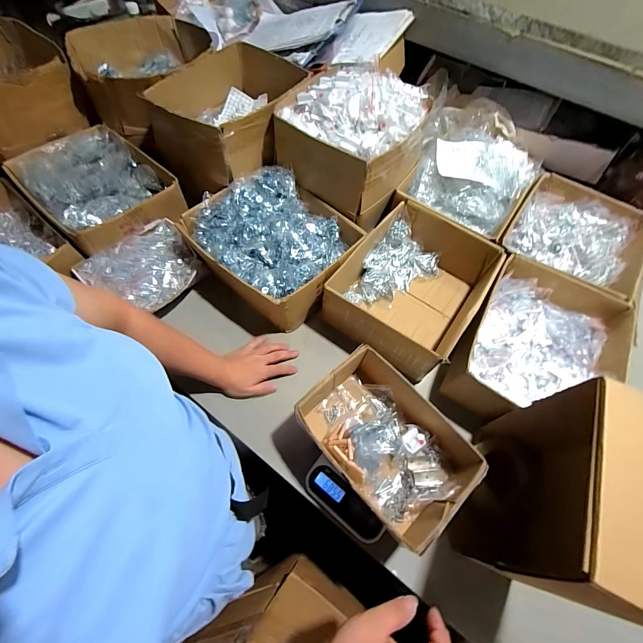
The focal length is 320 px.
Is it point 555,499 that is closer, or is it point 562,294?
point 555,499

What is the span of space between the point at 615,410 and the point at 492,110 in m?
0.827

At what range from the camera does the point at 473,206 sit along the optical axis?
2.579 ft

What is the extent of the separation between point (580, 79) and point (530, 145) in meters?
0.151

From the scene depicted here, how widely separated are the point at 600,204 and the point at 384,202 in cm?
55.0

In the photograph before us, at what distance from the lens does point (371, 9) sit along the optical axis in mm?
852

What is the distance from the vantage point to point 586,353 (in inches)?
24.19

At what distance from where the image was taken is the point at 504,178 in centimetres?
77.1

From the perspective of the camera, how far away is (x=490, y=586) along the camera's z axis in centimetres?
47.6

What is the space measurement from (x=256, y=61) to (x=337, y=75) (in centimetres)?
30.1

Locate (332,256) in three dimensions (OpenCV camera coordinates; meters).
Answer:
(0.024, -0.145, 0.702)

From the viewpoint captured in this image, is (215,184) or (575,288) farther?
(215,184)

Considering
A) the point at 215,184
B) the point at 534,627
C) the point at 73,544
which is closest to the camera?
the point at 73,544

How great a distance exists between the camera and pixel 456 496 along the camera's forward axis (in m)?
0.439

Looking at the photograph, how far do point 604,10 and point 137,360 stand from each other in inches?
53.06

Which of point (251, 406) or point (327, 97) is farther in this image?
point (327, 97)

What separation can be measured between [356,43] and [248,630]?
1197mm

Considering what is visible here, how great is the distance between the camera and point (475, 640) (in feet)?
1.486

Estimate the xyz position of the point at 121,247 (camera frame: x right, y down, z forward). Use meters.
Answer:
(-0.454, -0.168, 0.718)

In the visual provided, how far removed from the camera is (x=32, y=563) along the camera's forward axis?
0.572 ft

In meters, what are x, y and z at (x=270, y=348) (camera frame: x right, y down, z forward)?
(-0.103, 0.054, 0.642)

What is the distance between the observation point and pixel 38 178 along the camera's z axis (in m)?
0.762

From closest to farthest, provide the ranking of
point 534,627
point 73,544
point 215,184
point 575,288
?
point 73,544
point 534,627
point 575,288
point 215,184
